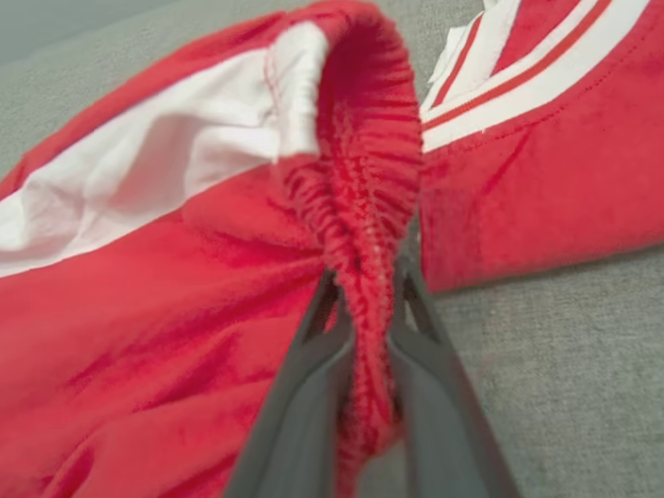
(1) From where this photo was taken, how far away is the surface at <566, 362> (cm)? Number only.
Solution: 12.8
(2) Is distance camera to the surface at <633, 59> smaller than 20 cm? Reply YES or NO.
Solution: YES
(3) Depth reading at the surface at <570, 70> (cm)? Number only.
Solution: 13.8
(4) Which is at less depth: the surface at <595, 189> or the surface at <102, 0>?
Solution: surface at <595, 189>
(5) Quick check: how far is the surface at <102, 0> from the surface at <570, 70> (cm)? Number only.
Solution: 64.7
(6) dist the surface at <566, 362> to the surface at <633, 59> (cm)? Number only.
Solution: 8.5
(7) From the camera, how far is the surface at <512, 105> (cm)? Number only.
Solution: 14.2
(8) What's the spatial distance between the surface at <512, 105> and the surface at <635, 277> (cm)? Number only.
Solution: 5.8
